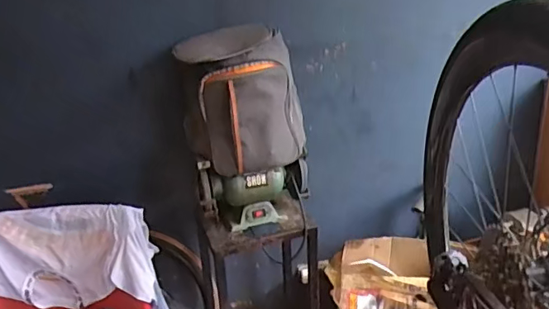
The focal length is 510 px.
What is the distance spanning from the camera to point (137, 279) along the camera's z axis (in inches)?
52.15

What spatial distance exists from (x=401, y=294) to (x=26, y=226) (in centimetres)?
111.5

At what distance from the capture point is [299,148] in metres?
1.347

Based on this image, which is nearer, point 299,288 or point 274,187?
point 274,187

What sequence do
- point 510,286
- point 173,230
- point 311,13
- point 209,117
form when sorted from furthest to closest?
1. point 173,230
2. point 311,13
3. point 209,117
4. point 510,286

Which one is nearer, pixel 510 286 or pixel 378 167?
pixel 510 286

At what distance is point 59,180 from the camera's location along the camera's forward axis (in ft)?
5.323

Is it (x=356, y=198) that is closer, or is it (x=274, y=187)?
(x=274, y=187)

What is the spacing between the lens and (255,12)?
1.388 meters

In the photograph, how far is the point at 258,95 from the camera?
48.08 inches

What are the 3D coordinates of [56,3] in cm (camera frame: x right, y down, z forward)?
(-56.5, -39.1, 132.4)

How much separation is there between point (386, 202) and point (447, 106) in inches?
36.89

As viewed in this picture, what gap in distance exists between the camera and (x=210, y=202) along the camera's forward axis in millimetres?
1302

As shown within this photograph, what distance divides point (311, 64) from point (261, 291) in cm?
81.6

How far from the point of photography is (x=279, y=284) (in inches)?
69.82

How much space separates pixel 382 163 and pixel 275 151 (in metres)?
0.514

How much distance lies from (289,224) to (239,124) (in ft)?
1.122

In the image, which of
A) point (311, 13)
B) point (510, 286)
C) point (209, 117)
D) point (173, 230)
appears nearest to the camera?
point (510, 286)

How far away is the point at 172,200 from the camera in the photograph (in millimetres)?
1613

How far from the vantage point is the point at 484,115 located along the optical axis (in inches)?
27.46

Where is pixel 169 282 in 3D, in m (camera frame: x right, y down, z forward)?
(-0.350, 0.427, 1.708)

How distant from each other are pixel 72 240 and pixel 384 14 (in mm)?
1075

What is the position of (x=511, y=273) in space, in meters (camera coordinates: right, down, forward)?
(0.276, 0.138, 0.596)
